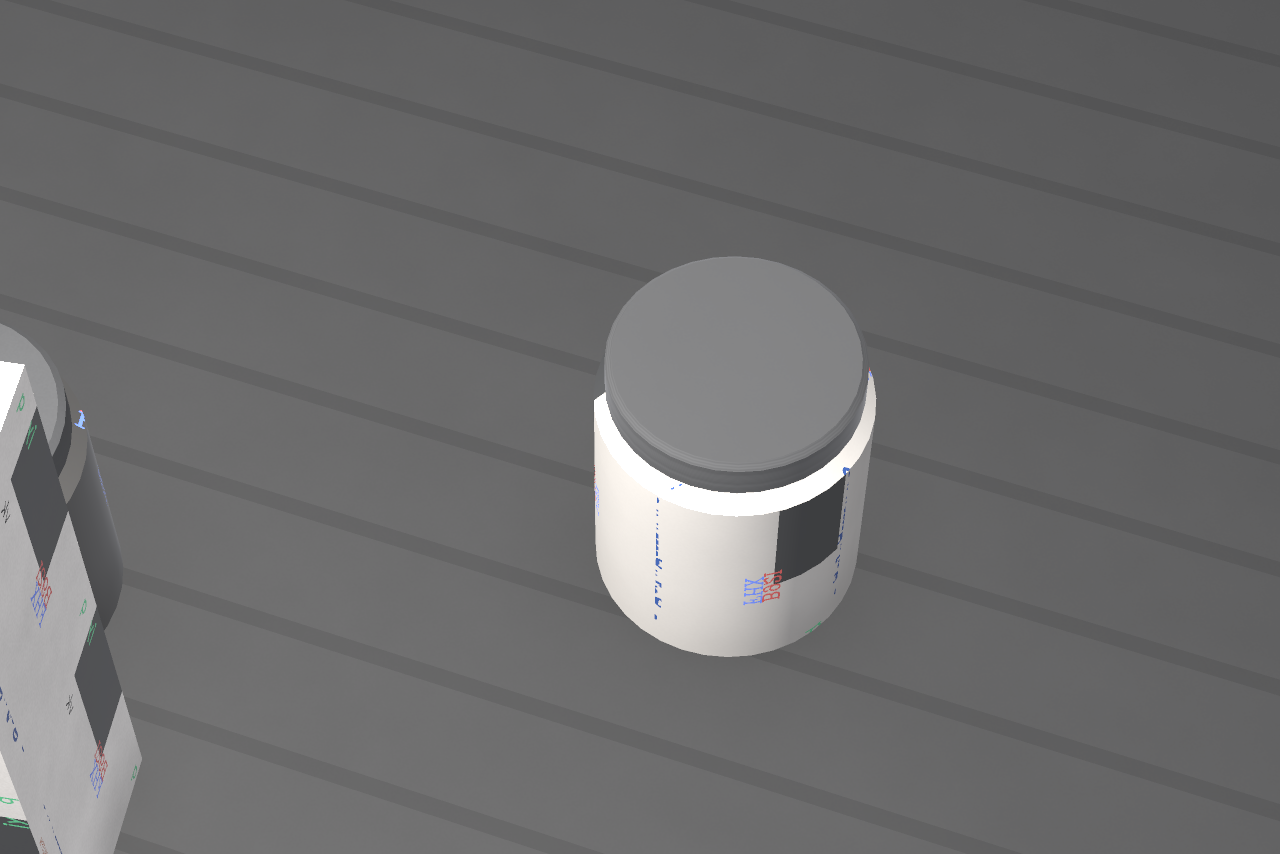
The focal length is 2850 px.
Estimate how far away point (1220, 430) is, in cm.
94.1
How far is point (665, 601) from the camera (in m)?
0.867
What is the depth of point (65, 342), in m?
0.959
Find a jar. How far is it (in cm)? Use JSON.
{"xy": [731, 455], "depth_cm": 80.5}
